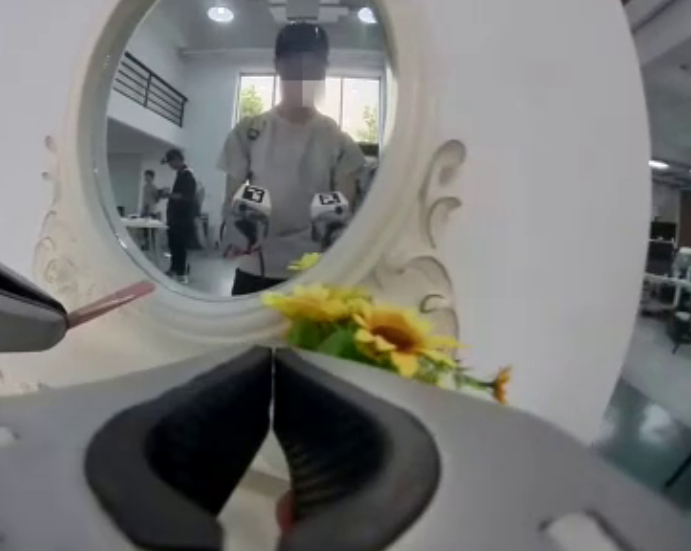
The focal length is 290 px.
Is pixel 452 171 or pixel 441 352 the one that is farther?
pixel 452 171

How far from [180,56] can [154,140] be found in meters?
0.14

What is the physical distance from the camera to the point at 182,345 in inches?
13.97

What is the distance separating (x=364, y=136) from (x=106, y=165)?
401mm

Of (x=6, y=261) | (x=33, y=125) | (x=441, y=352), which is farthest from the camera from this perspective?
(x=6, y=261)

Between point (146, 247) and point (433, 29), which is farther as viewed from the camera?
point (146, 247)

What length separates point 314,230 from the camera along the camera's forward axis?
0.35 meters

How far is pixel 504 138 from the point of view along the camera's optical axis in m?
0.32

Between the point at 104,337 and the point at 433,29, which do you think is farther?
the point at 104,337

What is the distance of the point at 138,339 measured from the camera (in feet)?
1.17

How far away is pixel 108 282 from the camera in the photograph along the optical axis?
324mm

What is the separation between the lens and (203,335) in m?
0.34

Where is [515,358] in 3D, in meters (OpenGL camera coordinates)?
(0.227, -0.116, -0.383)

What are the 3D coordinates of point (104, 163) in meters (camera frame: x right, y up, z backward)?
(-0.375, 0.163, -0.327)

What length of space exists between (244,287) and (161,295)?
0.11 m

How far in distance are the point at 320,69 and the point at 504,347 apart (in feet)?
1.41

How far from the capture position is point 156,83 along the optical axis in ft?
1.03

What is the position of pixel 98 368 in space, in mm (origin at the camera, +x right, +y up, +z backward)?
(-333, -153, -318)

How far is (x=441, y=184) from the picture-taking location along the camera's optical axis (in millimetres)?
309

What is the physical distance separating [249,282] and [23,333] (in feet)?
0.90

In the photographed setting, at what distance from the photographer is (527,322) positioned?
371 mm

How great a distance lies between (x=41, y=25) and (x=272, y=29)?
1.712 feet

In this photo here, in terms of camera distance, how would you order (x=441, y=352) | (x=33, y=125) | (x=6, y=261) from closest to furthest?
(x=441, y=352)
(x=33, y=125)
(x=6, y=261)
